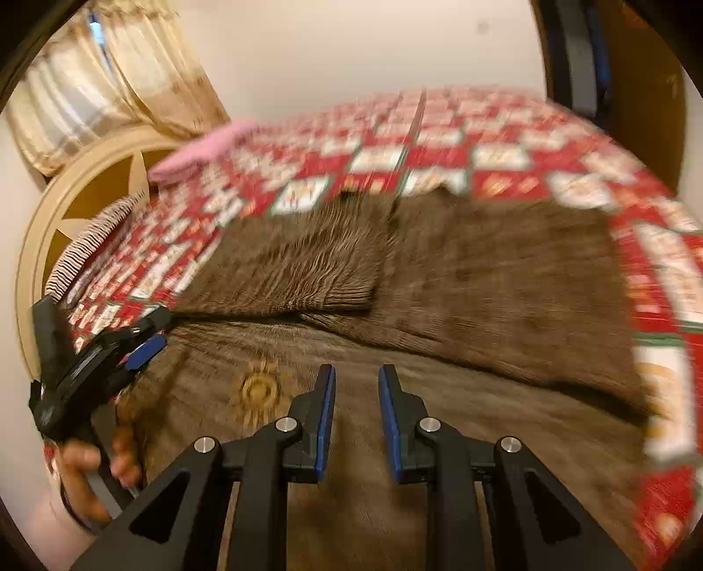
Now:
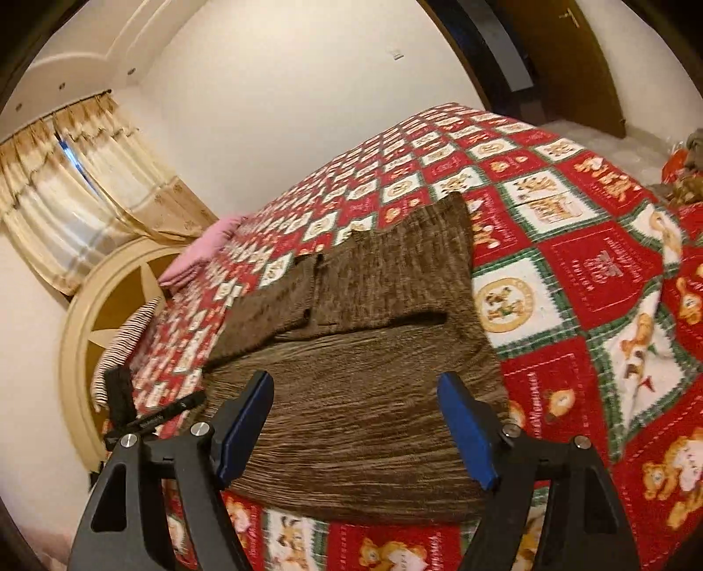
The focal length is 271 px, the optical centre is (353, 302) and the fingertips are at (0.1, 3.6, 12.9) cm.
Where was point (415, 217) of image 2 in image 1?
[549, 213]
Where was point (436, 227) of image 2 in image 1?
[584, 244]
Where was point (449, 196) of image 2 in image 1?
[593, 208]
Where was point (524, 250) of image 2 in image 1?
[674, 335]
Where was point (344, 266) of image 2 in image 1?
[438, 235]
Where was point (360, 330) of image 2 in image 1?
[481, 371]
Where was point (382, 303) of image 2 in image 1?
[523, 336]
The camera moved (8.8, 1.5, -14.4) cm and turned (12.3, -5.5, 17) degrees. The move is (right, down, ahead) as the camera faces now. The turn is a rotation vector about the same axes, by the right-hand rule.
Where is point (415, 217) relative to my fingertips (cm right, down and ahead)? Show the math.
In image 1: (549, 213)
Lens distortion: too large to triangulate
Estimated depth ≈ 31.5 cm
Right of the camera ≈ 7.6 cm
Down from the camera ≈ -10.5 cm
Offset = (right, down, depth) − fingertips = (7.6, -10.5, 31.5) − (0.1, 3.6, 12.9) = (7.5, -14.1, 18.6) cm
Between the fingers? no
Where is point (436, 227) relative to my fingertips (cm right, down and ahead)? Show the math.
In image 1: (584, 244)
Lens distortion: too large to triangulate
Estimated depth ≈ 28.1 cm
Right of the camera ≈ 9.1 cm
Down from the camera ≈ -8.3 cm
Offset = (right, down, depth) − fingertips = (9.1, -8.3, 28.1) − (0.1, 3.6, 12.9) = (9.0, -11.9, 15.2) cm
Between the fingers? no
